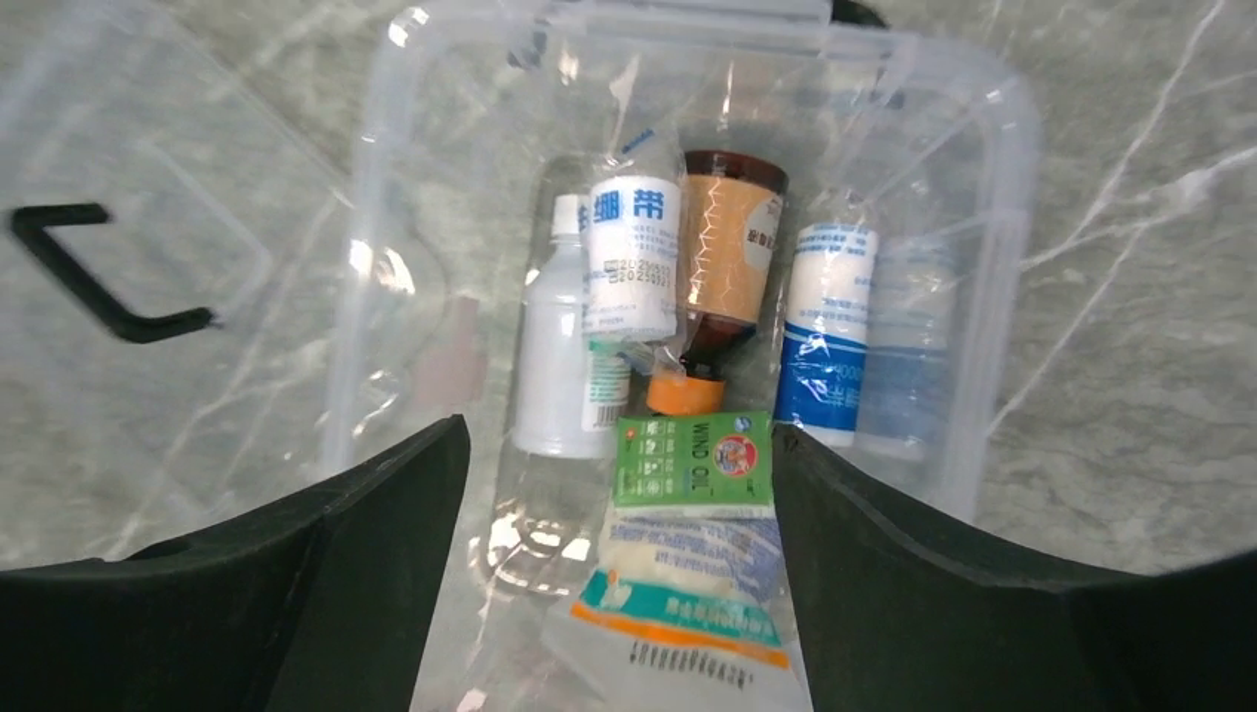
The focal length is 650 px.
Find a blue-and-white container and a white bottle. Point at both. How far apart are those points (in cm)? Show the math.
Blue-and-white container: pixel (827, 334), depth ≈ 23.6 cm
White bottle: pixel (556, 373), depth ≈ 24.1 cm
Difference in the image plane ≈ 10.1 cm
Depth difference = 24.1 - 23.6 = 0.5 cm
Straight-line distance = √(difference in the image plane² + depth difference²) = √(10.1² + 0.5²) = 10.1 cm
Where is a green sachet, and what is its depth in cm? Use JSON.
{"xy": [691, 459], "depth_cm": 23.1}
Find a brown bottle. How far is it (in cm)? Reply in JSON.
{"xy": [730, 252], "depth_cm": 23.2}
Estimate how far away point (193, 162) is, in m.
0.30
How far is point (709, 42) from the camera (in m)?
0.16
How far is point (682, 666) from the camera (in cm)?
22.6
